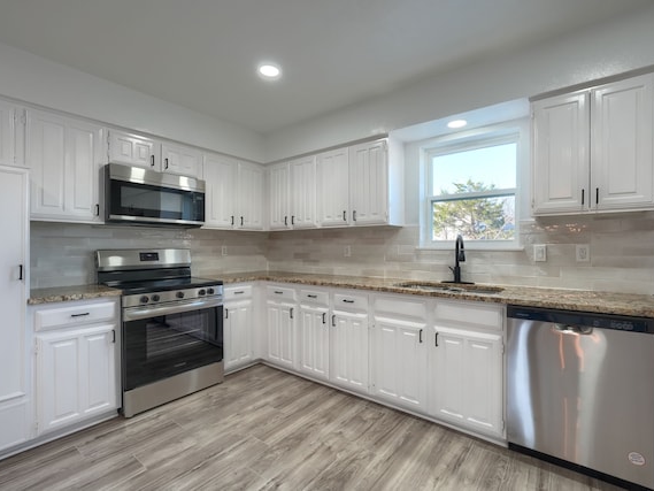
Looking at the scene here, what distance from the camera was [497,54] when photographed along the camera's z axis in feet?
7.39

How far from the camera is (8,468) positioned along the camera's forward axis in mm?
1958

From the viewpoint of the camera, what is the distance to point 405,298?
2440mm

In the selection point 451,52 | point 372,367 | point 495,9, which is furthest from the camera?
point 372,367

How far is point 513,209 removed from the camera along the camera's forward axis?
2659 millimetres

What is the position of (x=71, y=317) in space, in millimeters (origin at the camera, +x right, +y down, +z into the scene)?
(-1769, 504, 2279)

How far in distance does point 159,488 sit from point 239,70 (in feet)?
9.25

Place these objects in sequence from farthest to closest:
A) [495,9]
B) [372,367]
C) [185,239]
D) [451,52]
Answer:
[185,239] > [372,367] > [451,52] > [495,9]

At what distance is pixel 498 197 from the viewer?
2742 mm

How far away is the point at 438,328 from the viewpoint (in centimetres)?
228

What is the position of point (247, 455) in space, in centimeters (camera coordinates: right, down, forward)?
(-50, 133, 203)

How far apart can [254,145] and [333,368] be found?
2.71 meters

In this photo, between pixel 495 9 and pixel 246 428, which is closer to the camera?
pixel 495 9

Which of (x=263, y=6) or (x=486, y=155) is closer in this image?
(x=263, y=6)

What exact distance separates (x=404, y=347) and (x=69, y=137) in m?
3.10

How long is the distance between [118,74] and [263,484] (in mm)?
3118

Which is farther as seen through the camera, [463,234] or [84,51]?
[463,234]

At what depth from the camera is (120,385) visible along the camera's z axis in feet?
8.17

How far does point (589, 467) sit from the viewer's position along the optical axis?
67.8 inches

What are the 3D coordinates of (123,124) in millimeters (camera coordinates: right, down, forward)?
(-1753, -1044, 2818)

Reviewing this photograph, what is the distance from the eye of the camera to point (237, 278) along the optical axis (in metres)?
3.33

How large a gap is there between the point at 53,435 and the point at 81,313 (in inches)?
32.5

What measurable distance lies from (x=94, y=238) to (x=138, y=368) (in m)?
1.28
